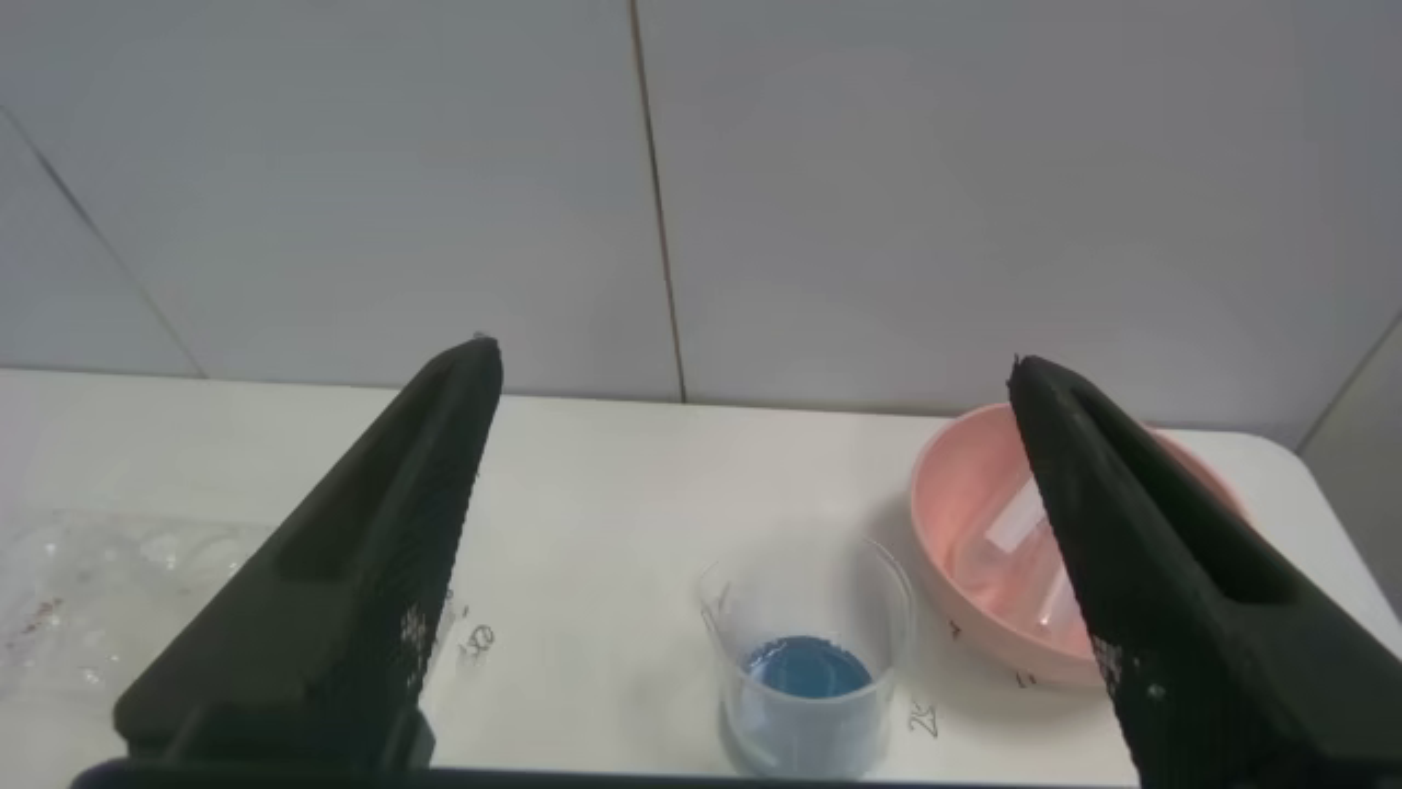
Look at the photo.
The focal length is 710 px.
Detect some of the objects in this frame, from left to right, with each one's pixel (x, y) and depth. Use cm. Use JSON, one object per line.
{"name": "clear plastic bag", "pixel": [88, 599], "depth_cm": 43.7}
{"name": "clear plastic cup", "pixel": [809, 632], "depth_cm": 37.4}
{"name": "pink bowl", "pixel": [975, 463], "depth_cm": 38.8}

